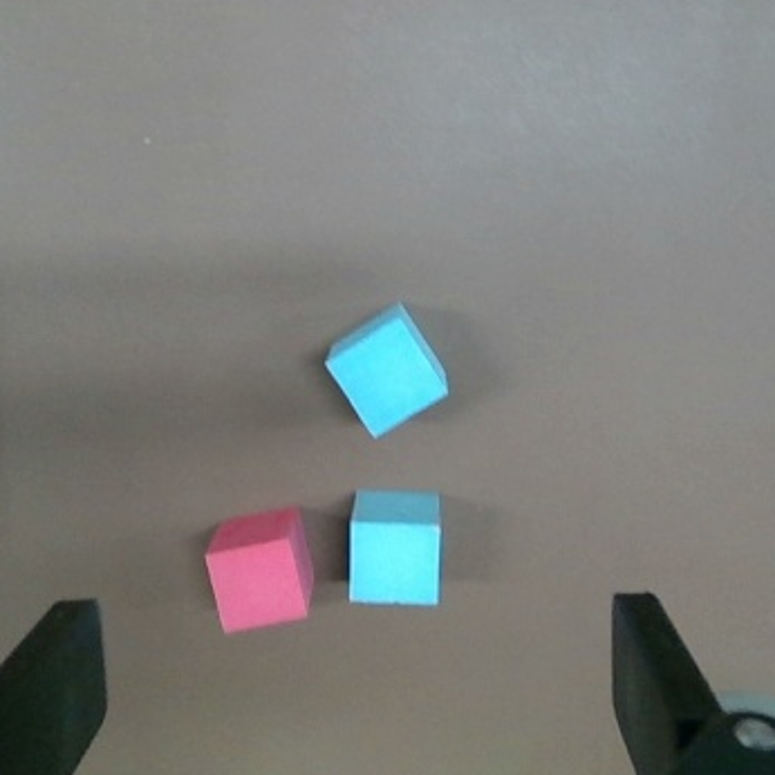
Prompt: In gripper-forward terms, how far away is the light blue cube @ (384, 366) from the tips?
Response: Still 40.7 cm.

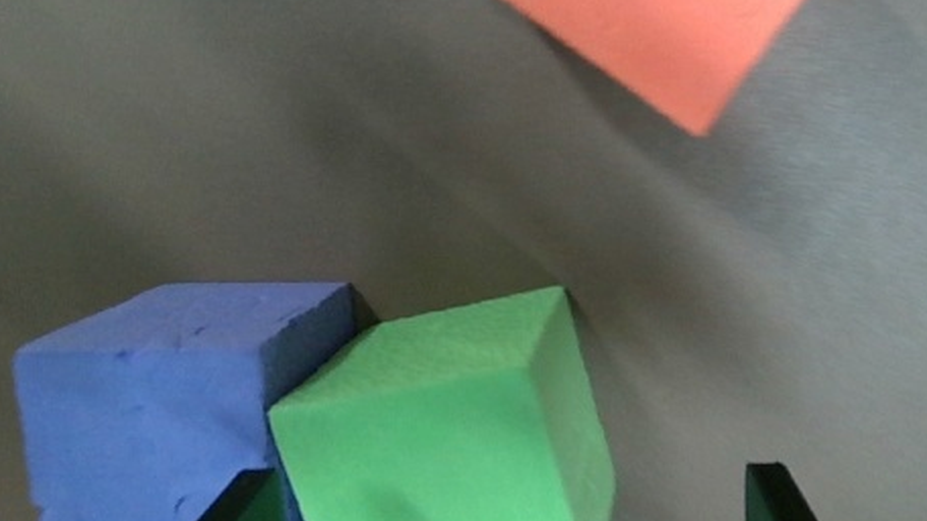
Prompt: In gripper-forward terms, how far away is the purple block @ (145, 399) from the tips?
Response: Still 1.5 cm.

